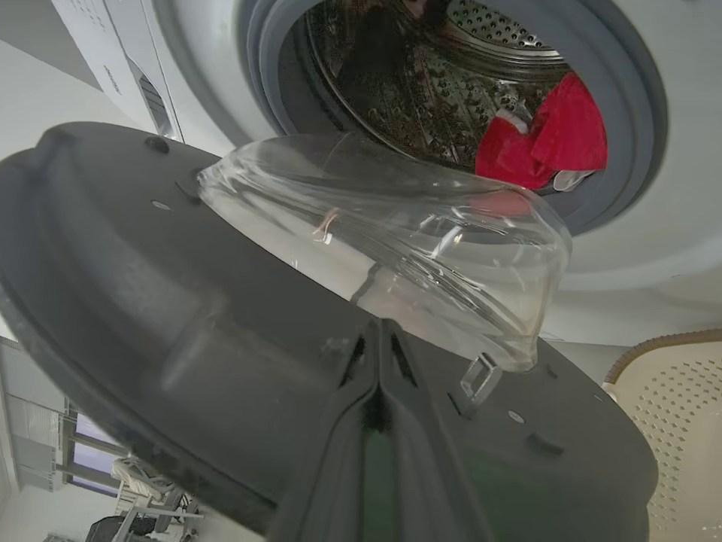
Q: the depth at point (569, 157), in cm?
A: ~35.2 centimetres.
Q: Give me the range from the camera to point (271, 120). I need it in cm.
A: ~34.5 centimetres.
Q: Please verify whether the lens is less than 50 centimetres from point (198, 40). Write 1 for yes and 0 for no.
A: 1
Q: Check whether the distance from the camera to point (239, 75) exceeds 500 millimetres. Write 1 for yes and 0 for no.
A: 0
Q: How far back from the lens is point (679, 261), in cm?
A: ~30.6 centimetres.
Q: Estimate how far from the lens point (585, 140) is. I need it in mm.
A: ~328 millimetres.
